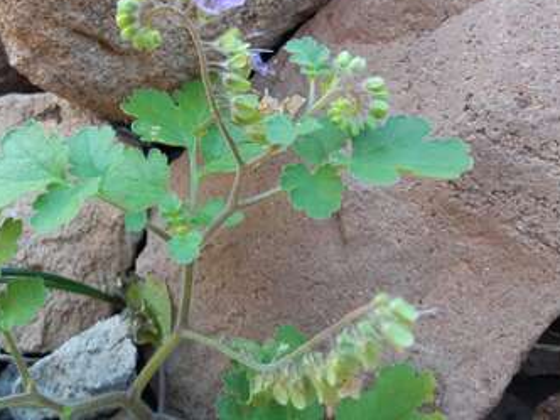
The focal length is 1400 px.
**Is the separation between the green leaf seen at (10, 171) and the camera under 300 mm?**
No.

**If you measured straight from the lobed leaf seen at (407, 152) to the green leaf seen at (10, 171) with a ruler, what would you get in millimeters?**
Roughly 133 mm.

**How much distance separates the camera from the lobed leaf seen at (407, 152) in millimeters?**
Roughly 460 mm.

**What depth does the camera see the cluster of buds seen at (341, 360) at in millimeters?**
Roughly 400 mm.

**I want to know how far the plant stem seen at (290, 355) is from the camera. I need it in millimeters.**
Roughly 429 mm.

